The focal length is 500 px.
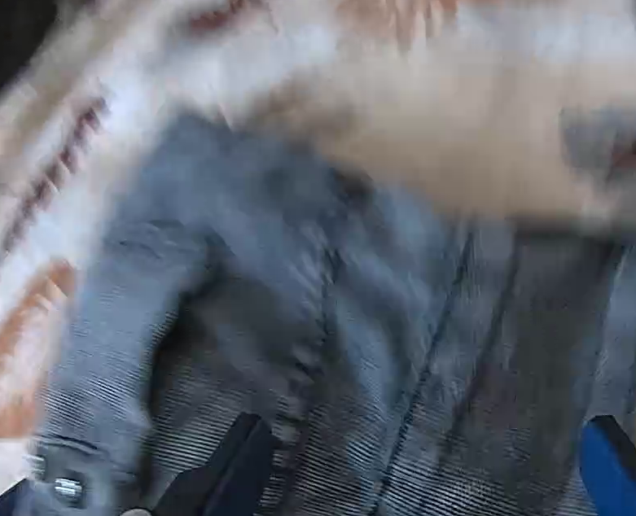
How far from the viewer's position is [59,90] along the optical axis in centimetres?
46.0

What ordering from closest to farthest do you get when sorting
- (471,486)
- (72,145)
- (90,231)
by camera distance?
(471,486) < (90,231) < (72,145)

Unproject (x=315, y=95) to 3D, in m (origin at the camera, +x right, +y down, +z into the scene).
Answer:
(-0.004, -0.094, 0.284)

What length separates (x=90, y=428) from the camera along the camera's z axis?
17.4cm

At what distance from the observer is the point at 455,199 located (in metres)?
0.208

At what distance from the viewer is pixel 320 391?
16.6cm

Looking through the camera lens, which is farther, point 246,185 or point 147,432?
point 246,185

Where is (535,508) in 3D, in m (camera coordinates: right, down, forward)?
(0.060, 0.072, 0.121)

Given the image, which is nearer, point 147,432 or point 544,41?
point 147,432

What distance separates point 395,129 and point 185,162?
0.345 ft

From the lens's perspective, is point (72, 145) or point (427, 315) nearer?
point (427, 315)

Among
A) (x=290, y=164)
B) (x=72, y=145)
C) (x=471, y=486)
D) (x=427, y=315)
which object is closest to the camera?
(x=471, y=486)

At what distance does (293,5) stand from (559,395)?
13.33 inches

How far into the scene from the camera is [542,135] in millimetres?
206

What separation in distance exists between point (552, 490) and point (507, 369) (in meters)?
0.040

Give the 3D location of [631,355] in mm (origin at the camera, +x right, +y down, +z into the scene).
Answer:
(93, 29, 128)

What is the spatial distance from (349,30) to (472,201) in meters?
0.169

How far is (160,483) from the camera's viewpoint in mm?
160

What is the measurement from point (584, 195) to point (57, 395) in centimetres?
23.4

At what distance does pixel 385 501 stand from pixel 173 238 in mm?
136

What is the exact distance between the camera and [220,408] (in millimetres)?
169

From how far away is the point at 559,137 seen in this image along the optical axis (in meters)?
0.202

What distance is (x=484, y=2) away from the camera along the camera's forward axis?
0.270 m
